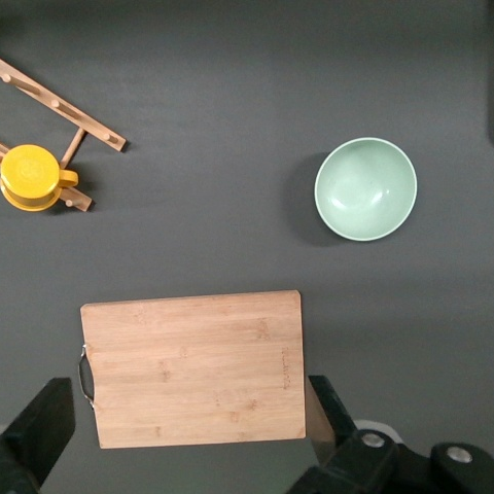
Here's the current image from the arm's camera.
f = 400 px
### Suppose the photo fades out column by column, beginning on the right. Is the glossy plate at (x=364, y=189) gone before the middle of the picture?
yes

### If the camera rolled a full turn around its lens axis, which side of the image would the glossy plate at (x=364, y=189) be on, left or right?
right

